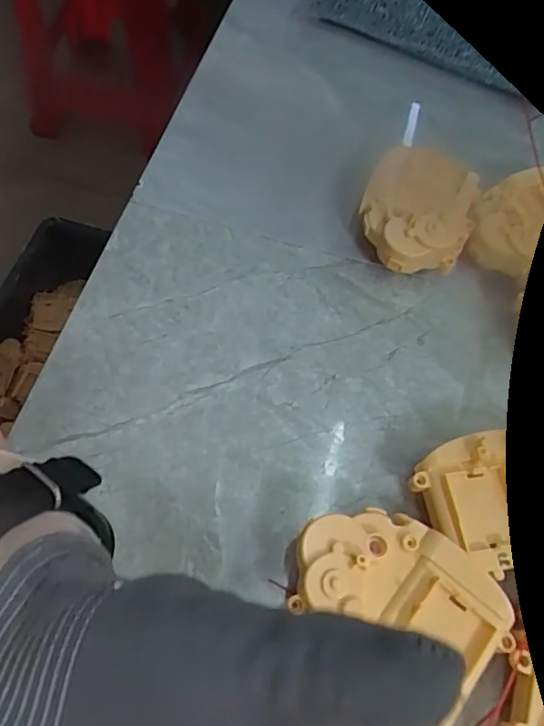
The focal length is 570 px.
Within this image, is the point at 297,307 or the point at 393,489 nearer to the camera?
the point at 393,489

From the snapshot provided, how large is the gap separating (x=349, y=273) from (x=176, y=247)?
120 millimetres

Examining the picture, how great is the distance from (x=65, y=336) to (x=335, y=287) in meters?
0.17

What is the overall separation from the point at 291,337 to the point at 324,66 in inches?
12.03

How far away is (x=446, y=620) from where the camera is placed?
0.867 feet

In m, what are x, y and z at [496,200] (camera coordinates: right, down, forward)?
(0.156, -0.113, 0.399)

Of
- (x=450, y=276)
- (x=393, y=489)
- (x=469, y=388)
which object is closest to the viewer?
(x=393, y=489)

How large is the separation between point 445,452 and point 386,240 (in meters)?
0.14

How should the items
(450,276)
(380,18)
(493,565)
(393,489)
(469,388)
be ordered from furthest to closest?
1. (380,18)
2. (450,276)
3. (469,388)
4. (393,489)
5. (493,565)

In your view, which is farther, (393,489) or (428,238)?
(428,238)

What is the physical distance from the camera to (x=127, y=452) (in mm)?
322

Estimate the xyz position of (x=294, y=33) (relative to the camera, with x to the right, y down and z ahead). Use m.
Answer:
(0.021, -0.304, 0.529)

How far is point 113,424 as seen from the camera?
1.071 ft

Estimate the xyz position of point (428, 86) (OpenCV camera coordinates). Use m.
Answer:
(0.153, -0.269, 0.558)

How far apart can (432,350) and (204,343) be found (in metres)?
0.15

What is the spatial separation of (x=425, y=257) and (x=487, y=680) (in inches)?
9.42

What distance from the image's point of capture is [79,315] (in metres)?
0.36

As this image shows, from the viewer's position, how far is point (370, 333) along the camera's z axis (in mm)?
373

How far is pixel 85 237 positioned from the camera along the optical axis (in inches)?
41.78

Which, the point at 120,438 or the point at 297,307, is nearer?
the point at 120,438

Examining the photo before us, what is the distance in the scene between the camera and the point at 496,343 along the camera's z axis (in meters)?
0.37

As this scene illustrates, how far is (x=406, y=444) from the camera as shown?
337 millimetres

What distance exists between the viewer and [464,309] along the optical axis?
38.9 centimetres
